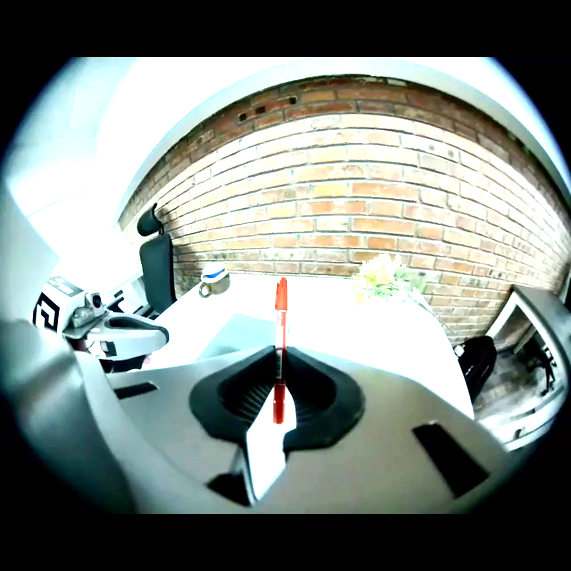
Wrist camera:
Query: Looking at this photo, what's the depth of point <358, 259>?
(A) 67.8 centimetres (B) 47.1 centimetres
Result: (B)
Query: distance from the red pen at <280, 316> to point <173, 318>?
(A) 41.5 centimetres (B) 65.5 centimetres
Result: (A)
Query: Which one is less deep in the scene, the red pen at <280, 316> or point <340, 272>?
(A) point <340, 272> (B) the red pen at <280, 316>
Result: (B)
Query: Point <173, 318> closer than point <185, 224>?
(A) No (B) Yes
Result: (B)
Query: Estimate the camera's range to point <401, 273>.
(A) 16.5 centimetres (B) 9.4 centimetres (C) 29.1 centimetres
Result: (C)
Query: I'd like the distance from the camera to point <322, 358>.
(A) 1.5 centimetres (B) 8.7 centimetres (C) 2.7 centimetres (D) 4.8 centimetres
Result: (B)
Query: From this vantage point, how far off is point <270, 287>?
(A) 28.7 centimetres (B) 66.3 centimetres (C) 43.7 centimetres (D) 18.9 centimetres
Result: (C)
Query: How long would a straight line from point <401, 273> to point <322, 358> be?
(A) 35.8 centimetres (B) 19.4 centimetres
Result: (A)
